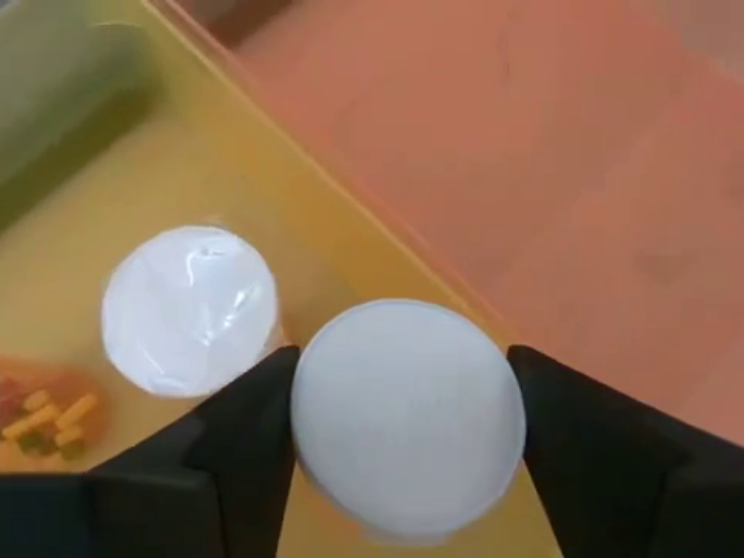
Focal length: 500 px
Measured across, the white cap at x=408, y=402 comes to 4.3 cm.
